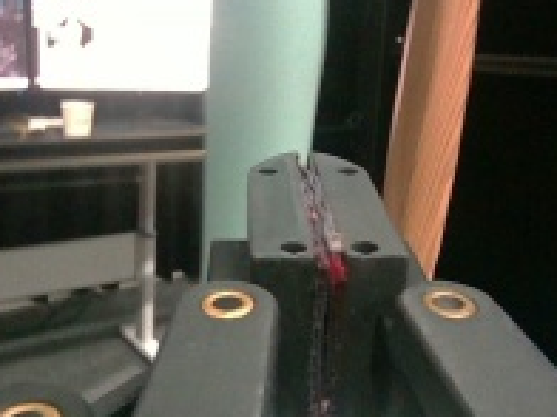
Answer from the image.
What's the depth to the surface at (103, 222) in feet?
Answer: Looks like 6.9 feet.
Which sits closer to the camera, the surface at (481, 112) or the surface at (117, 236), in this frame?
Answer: It's the surface at (481, 112).
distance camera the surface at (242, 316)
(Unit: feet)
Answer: The depth is 0.2 feet.
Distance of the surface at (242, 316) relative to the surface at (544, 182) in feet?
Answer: Around 4.5 feet.
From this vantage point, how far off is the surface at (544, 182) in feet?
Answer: Around 4.3 feet.
